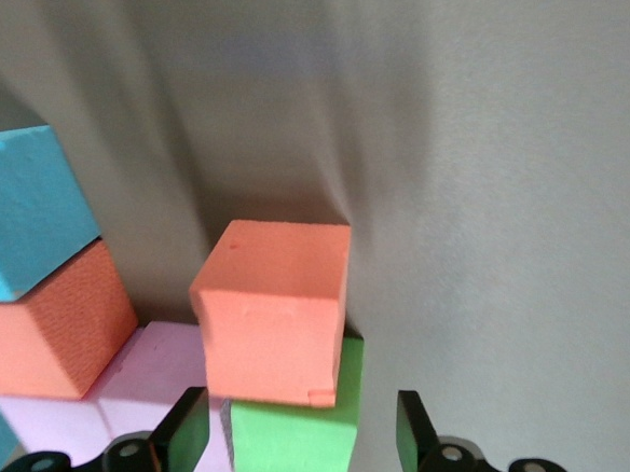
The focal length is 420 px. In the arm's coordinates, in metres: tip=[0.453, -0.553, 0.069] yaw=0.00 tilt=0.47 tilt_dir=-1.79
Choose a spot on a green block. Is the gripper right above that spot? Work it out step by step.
Green block: at (290, 445)
Spot straight below the gripper: (309, 385)
Error right in the image ≈ -0.011 m
Error up in the image ≈ -0.046 m
Image right, in the arm's axes = (cos(yaw), sin(yaw)) = (cos(0.00), sin(0.00)) = (1.000, 0.000)
Image up, in the arm's axes = (-sin(yaw), cos(yaw)) = (0.000, 1.000)
Move = error right × image right + error up × image up = -0.011 × (1.000, 0.000) + (-0.046) × (0.000, 1.000) = (-0.011, -0.046) m
New position = tip + move = (0.453, -0.553) + (-0.011, -0.046) = (0.442, -0.599) m
Length of the move = √((-0.011)² + (-0.046)²) = 0.047 m
Lined up (within 0.02 m)? 0.047 ≥ 0.02, so no
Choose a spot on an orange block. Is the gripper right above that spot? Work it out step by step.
Orange block: at (49, 342)
Spot straight below the gripper: (309, 385)
Error right in the image ≈ -0.122 m
Error up in the image ≈ 0.008 m
Image right, in the arm's axes = (cos(yaw), sin(yaw)) = (cos(0.00), sin(0.00)) = (1.000, 0.000)
Image up, in the arm's axes = (-sin(yaw), cos(yaw)) = (0.000, 1.000)
Move = error right × image right + error up × image up = -0.122 × (1.000, 0.000) + 0.008 × (0.000, 1.000) = (-0.122, 0.008) m
New position = tip + move = (0.453, -0.553) + (-0.122, 0.008) = (0.331, -0.545) m
Length of the move = √((-0.122)² + 0.008²) = 0.122 m
Lined up (within 0.02 m)? 0.122 ≥ 0.02, so no
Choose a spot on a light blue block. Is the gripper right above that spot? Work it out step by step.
Light blue block: at (37, 218)
Spot straight below the gripper: (309, 385)
Error right in the image ≈ -0.127 m
Error up in the image ≈ 0.059 m
Image right, in the arm's axes = (cos(yaw), sin(yaw)) = (cos(0.00), sin(0.00)) = (1.000, 0.000)
Image up, in the arm's axes = (-sin(yaw), cos(yaw)) = (0.000, 1.000)
Move = error right × image right + error up × image up = -0.127 × (1.000, 0.000) + 0.059 × (0.000, 1.000) = (-0.127, 0.059) m
New position = tip + move = (0.453, -0.553) + (-0.127, 0.059) = (0.326, -0.494) m
Length of the move = √((-0.127)² + 0.059²) = 0.140 m
Lined up (within 0.02 m)? 0.140 ≥ 0.02, so no
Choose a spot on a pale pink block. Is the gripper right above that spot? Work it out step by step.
Pale pink block: at (164, 364)
Spot straight below the gripper: (309, 385)
Error right in the image ≈ -0.085 m
Error up in the image ≈ -0.027 m (measured in the arm's xy plane; from this camera angle, the point appears above the landing spot)
Image right, in the arm's axes = (cos(yaw), sin(yaw)) = (cos(0.00), sin(0.00)) = (1.000, 0.000)
Image up, in the arm's axes = (-sin(yaw), cos(yaw)) = (0.000, 1.000)
Move = error right × image right + error up × image up = -0.085 × (1.000, 0.000) + (-0.027) × (0.000, 1.000) = (-0.085, -0.027) m
New position = tip + move = (0.453, -0.553) + (-0.085, -0.027) = (0.368, -0.580) m
Length of the move = √((-0.085)² + (-0.027)²) = 0.089 m
Lined up (within 0.02 m)? 0.089 ≥ 0.02, so no
